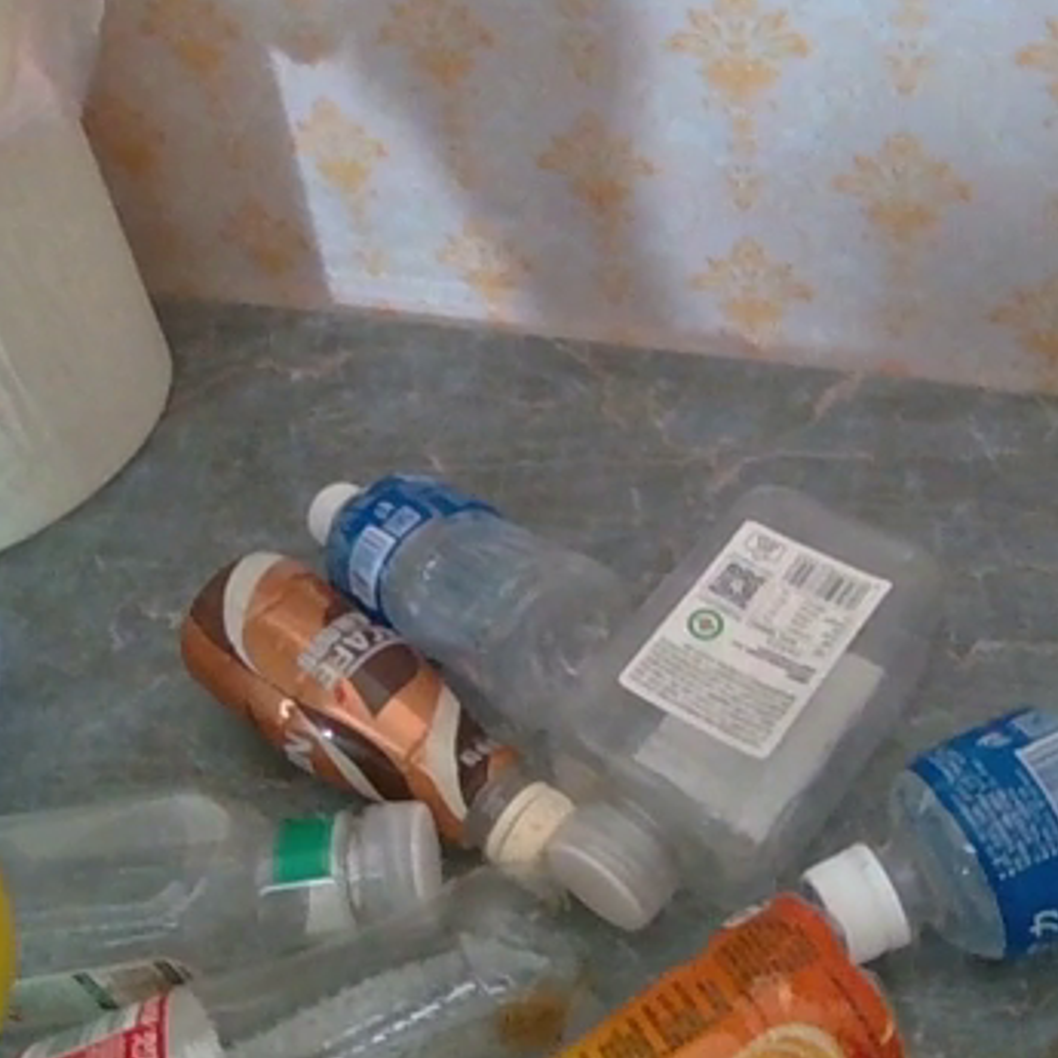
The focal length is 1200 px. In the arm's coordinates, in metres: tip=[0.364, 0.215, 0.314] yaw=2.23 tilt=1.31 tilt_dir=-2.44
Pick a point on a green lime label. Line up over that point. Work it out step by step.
Green lime label: pixel (302, 847)
Going straight down, the gripper lands: below the image
Error right in the image ≈ -0.132 m
Error up in the image ≈ 0.154 m
Image right, in the arm's axes = (cos(yaw), sin(yaw)) = (cos(2.23), sin(2.23)) = (-0.612, 0.790)
Image up, in the arm's axes = (-sin(yaw), cos(yaw)) = (-0.790, -0.612)
Move = error right · image right + error up · image up = -0.132 · (-0.612, 0.790) + 0.154 · (-0.790, -0.612) = (-0.041, -0.199) m
New position = tip + move = (0.364, 0.215) + (-0.041, -0.199) = (0.323, 0.016) m
Length of the move = √((-0.041)² + (-0.199)²) = 0.203 m
Lined up to begin with (within 0.02 m)? 0.203 ≥ 0.02, so no
